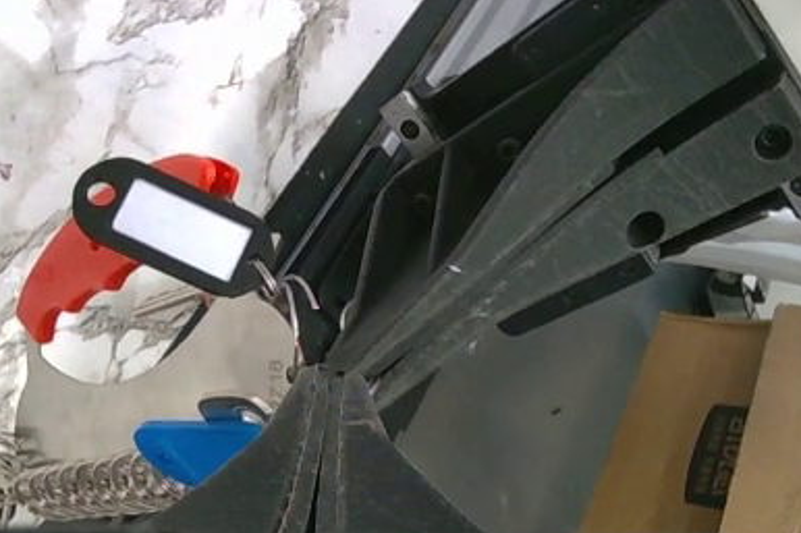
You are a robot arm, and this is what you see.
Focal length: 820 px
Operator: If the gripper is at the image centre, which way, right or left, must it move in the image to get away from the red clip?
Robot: right
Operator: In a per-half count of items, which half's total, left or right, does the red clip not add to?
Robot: right
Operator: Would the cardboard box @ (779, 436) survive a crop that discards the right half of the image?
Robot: no
